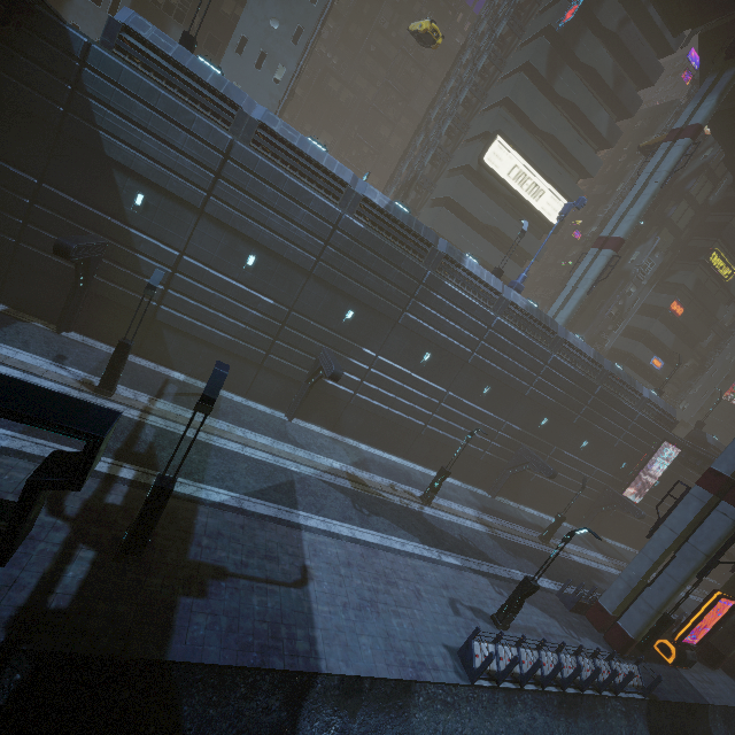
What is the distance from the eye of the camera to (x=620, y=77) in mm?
32688

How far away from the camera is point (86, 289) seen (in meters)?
17.4

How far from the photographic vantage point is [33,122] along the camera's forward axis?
50.1ft

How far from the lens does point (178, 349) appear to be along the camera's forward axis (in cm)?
1994

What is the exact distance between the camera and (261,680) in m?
8.98

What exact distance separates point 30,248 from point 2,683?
17054 mm

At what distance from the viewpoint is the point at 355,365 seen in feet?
75.0

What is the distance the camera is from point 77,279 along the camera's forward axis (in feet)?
54.2

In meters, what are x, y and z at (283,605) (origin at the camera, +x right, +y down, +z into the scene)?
(-2.48, 7.01, 10.81)

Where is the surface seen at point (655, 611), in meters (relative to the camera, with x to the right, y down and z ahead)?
(13.85, 11.75, 17.69)

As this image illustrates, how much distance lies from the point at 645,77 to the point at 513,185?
15.7 meters

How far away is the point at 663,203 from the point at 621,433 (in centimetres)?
2684

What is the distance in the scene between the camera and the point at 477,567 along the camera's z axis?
18578 millimetres

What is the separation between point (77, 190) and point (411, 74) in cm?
5295

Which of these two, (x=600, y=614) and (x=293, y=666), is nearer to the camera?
(x=293, y=666)

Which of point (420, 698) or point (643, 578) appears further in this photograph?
point (643, 578)

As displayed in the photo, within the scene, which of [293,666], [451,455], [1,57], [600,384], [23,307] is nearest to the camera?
[293,666]

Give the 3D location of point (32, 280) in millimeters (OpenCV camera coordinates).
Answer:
(-15628, -4048, 17156)

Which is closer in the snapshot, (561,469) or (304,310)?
(304,310)

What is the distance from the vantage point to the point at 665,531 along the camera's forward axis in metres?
18.5

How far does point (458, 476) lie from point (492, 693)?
16929 millimetres

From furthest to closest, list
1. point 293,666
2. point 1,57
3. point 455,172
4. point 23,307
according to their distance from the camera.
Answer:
1. point 455,172
2. point 23,307
3. point 1,57
4. point 293,666

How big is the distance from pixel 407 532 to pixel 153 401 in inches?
528
